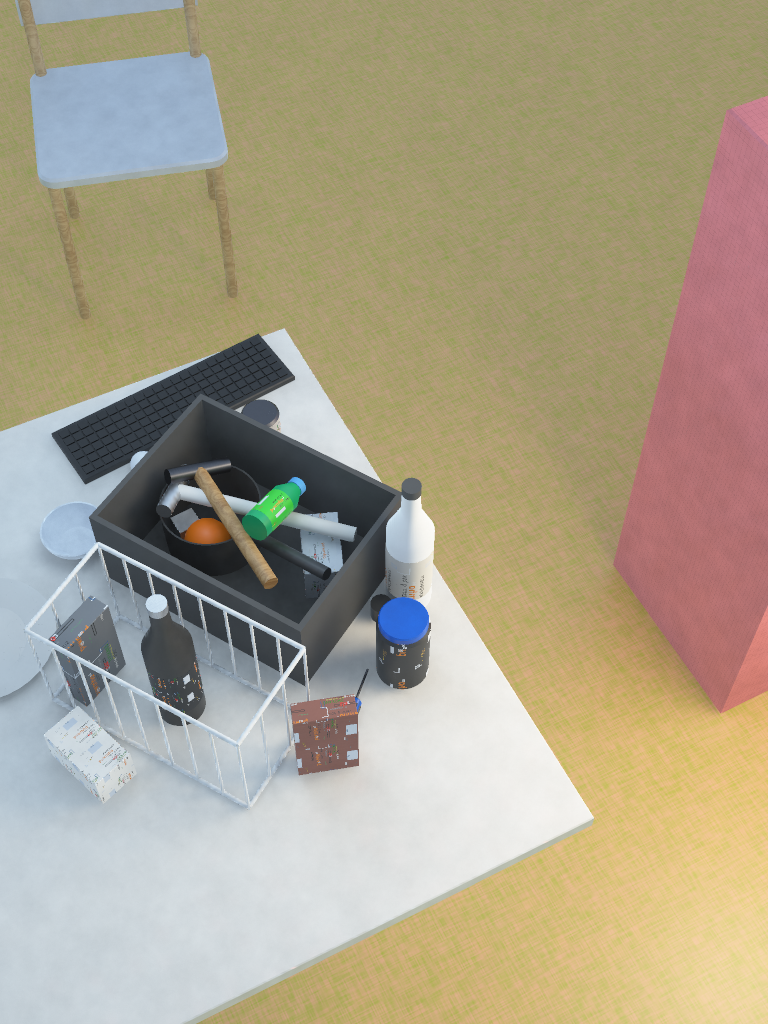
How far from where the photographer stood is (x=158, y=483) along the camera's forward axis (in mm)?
2308

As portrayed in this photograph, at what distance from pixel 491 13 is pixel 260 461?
8.131 feet

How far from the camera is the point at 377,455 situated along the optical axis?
326.7 cm

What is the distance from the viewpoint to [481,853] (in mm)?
2028

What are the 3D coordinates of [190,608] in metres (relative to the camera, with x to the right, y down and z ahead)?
(-0.311, 0.155, 2.213)

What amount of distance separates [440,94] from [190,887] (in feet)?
9.018

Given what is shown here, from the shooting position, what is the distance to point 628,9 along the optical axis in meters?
4.294

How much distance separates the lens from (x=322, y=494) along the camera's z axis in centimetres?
232.2

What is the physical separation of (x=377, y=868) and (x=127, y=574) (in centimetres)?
58.1

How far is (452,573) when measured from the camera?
3.073m

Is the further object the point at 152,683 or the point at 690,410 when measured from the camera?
the point at 690,410

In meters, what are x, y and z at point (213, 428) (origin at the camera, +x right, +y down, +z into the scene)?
(-0.292, -0.143, 2.362)

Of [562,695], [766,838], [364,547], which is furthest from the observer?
[562,695]

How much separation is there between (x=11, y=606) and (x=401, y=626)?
66.8 centimetres

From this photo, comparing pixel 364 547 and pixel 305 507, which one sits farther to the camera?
pixel 305 507

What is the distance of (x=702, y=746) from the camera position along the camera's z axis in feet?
9.279

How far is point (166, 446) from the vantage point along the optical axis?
2.275m
